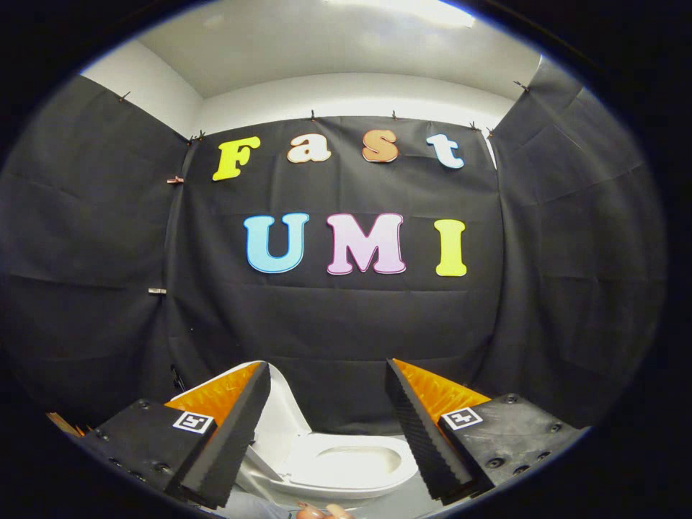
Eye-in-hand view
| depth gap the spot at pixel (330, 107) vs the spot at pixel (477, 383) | 485 mm |
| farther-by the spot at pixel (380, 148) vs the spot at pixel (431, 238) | 175 mm |
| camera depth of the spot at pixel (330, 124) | 1308 mm |
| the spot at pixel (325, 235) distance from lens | 1076 mm |
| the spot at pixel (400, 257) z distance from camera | 1047 mm |
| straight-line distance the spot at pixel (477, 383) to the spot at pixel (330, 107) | 2232 mm |
